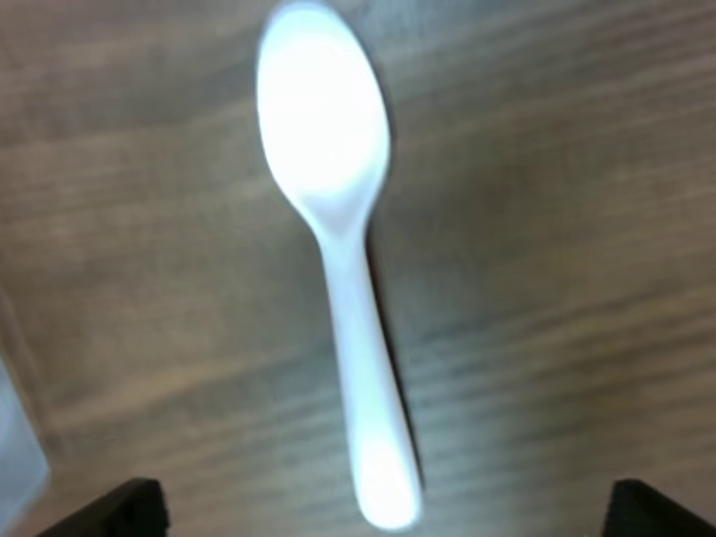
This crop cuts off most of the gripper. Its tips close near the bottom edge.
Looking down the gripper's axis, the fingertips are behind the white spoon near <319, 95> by 7.9 centimeters.
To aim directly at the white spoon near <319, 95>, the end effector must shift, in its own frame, up.
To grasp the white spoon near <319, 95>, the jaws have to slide left.
